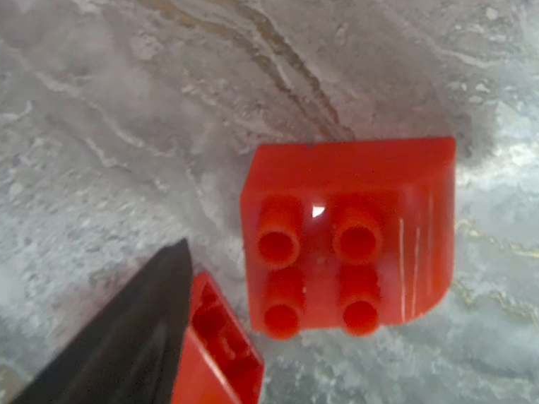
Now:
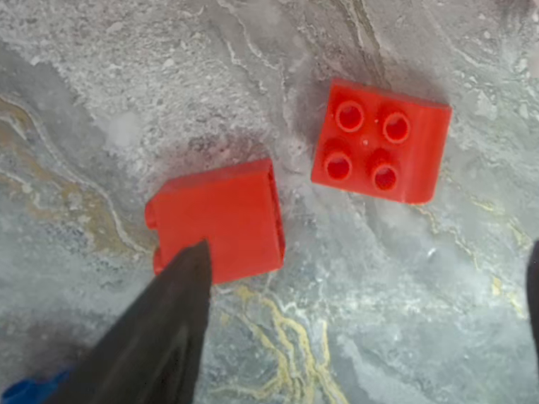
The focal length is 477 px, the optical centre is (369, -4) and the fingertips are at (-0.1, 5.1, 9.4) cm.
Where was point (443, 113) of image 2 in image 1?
[445, 150]
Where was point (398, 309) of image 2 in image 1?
[439, 397]
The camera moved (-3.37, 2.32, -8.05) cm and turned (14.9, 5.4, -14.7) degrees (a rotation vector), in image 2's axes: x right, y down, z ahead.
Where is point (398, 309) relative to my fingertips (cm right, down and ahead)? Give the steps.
Same point in image 1: (439, 397)
Lens distortion: small
With the camera's turn undone = (439, 397) rotated by (-14.9, -5.4, 14.7) degrees = (252, 676)
Shift in y = 676 − 309 = 367 px
Pixels from centre = 676 − (-4) = 680 px
Depth = (focal length × move down − pixels from centre × move ahead) ÷ shift = (477 × 2.32 − 680 × (-8.05)) ÷ 367 = (1106.64 − (-5474)) ÷ 367 = 6580.64 ÷ 367 = 17.9 cm
Right of the camera ≈ 1.1 cm
Down from the camera ≈ 11.0 cm
From the fingertips = (right, down, depth) − fingertips = (1.1, 11.0, 17.9) − (-0.1, 5.1, 9.4) = (1.2, 5.9, 8.5) cm
Between the fingers? no
